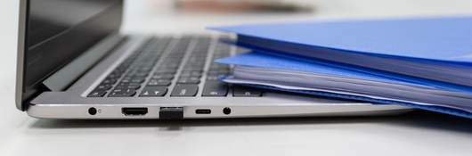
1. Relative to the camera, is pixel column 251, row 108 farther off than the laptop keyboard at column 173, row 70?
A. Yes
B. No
B
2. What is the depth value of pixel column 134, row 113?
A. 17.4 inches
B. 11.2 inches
A
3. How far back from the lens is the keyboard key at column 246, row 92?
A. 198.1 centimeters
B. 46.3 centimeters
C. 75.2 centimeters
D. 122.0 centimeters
B
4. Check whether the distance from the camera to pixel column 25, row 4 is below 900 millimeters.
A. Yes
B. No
A
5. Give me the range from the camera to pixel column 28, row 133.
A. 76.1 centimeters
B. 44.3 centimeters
B
